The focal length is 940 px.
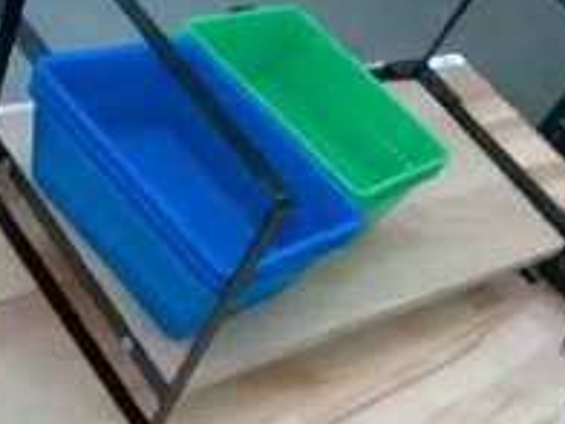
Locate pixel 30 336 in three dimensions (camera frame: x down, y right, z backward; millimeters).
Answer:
(67, -134, -502)

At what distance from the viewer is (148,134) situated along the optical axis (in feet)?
1.85

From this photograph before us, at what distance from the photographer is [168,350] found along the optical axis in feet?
1.55

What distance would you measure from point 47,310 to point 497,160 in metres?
0.47

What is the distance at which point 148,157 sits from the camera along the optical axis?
1.819ft

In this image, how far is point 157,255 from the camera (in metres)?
0.46

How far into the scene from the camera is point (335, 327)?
1.812ft

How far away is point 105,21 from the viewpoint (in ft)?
8.00

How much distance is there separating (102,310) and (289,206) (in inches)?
6.06

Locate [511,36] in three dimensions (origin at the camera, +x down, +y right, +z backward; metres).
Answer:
(-0.682, 0.902, -3.703)

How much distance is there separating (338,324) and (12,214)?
0.20 meters

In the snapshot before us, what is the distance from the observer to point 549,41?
152.11 inches

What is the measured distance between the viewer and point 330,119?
63.8 centimetres

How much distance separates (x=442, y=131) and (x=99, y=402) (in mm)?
414

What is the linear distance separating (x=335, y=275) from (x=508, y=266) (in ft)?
0.56

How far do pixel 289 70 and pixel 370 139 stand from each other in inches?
3.02

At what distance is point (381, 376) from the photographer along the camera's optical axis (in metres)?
0.60

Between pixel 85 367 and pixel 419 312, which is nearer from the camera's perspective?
pixel 85 367

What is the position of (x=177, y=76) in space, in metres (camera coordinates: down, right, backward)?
(-0.057, -0.044, -0.412)
